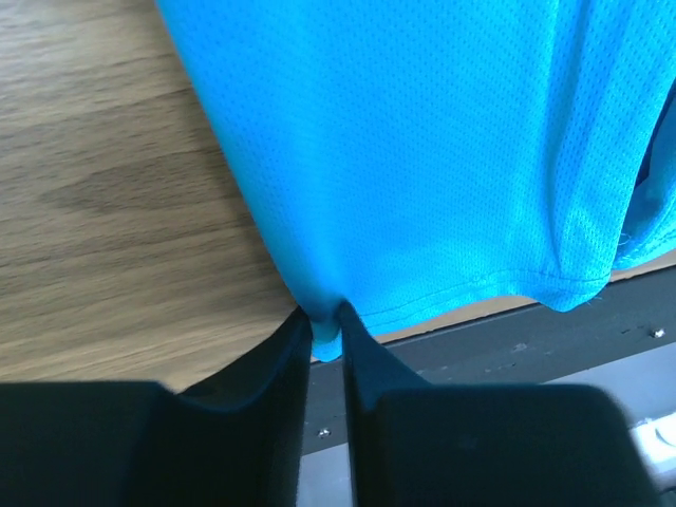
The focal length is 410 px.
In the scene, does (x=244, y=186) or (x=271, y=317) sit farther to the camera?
(x=271, y=317)

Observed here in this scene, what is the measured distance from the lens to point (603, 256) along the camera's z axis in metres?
0.13

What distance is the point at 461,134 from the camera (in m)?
0.10

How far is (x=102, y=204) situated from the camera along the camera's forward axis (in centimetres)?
9.3

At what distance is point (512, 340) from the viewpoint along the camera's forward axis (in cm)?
23.3

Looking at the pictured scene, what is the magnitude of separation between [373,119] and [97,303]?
0.09 metres

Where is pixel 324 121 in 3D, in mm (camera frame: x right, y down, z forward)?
(-3, -29, 89)

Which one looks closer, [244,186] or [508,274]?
[244,186]

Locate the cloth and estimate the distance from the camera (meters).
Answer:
(423, 158), 0.103 meters

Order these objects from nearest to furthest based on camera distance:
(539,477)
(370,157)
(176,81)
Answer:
(539,477)
(176,81)
(370,157)

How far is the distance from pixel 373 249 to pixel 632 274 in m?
0.16

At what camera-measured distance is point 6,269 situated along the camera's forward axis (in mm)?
100

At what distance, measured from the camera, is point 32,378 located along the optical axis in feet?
0.45

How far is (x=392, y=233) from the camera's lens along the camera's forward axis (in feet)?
0.40

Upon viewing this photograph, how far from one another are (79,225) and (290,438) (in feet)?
0.23

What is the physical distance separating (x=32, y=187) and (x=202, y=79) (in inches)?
1.78

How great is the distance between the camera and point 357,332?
0.361 feet

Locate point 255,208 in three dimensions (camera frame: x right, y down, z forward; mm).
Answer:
(-20, -12, 99)
